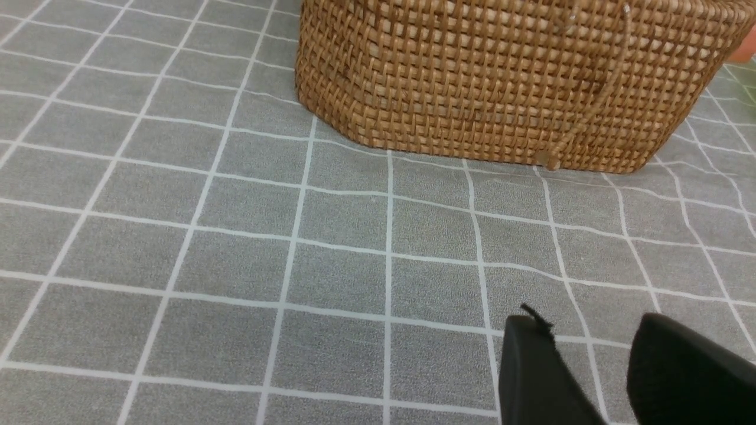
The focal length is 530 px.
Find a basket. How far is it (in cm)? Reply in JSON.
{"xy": [552, 83], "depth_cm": 30.7}
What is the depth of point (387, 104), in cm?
31.0
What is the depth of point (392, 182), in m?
0.315
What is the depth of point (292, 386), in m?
0.217
